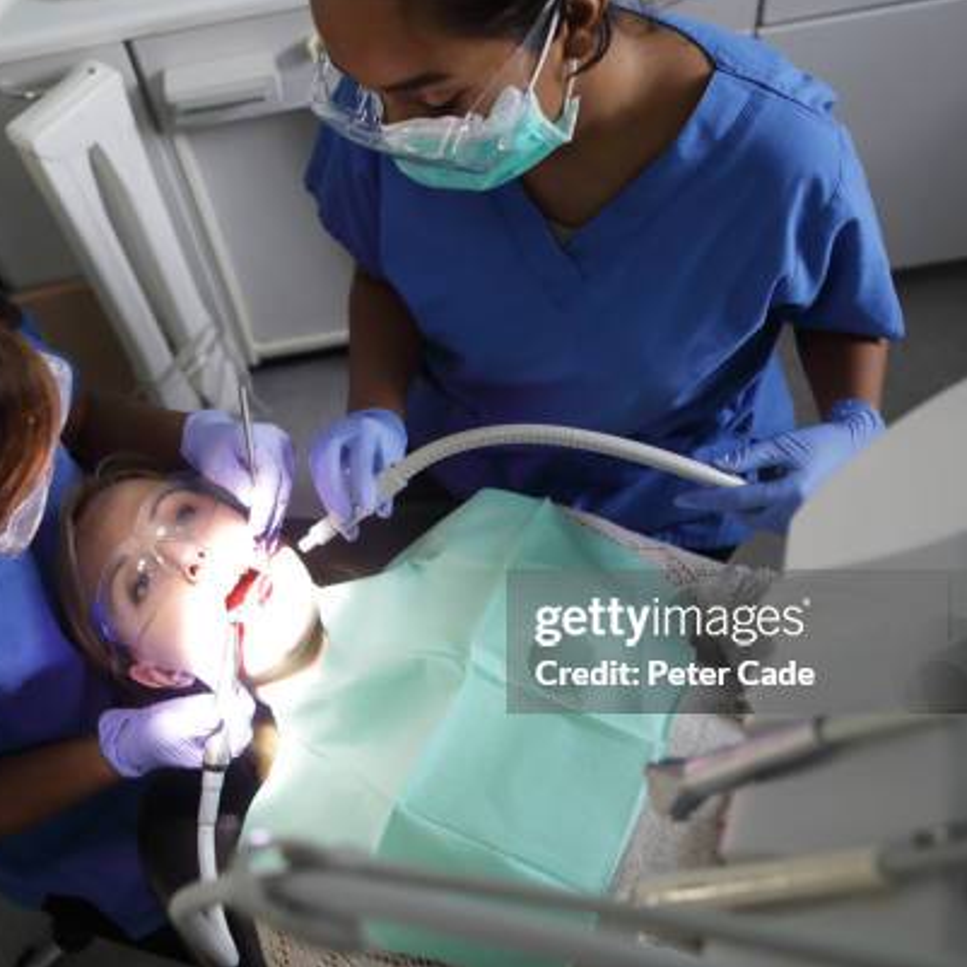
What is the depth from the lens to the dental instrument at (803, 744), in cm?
49.0
